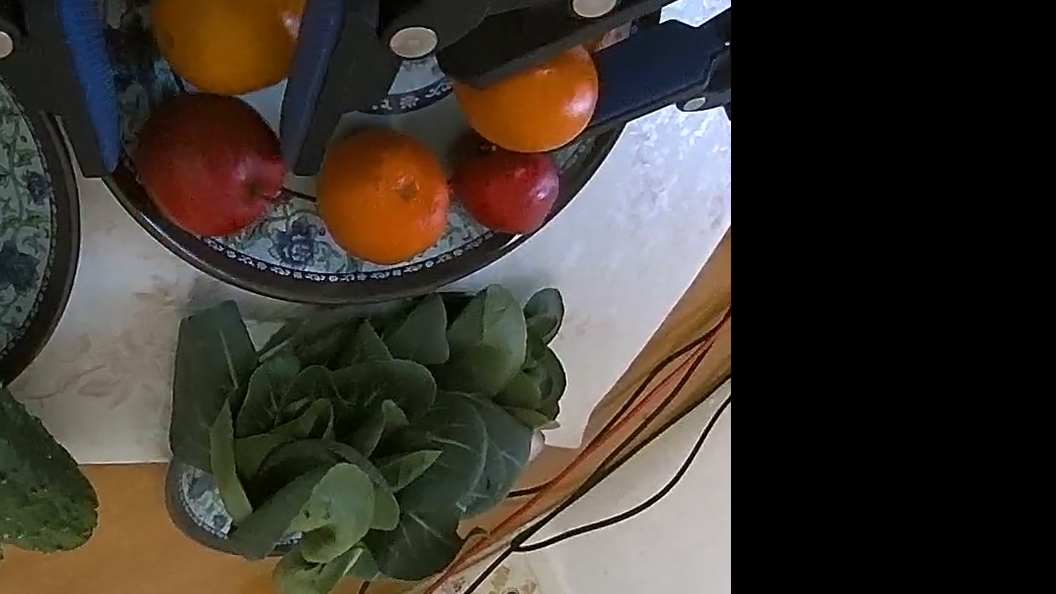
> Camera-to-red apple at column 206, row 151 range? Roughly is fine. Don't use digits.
twelve centimetres
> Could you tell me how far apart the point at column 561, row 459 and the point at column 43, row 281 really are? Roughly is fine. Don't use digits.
thirty-seven centimetres
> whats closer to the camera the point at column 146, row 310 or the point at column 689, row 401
the point at column 146, row 310
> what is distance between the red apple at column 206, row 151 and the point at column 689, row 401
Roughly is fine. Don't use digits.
fifty-one centimetres
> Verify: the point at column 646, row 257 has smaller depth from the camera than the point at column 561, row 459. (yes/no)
yes
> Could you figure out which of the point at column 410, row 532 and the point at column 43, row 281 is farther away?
the point at column 410, row 532
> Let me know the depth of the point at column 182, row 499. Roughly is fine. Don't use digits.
twenty-three centimetres
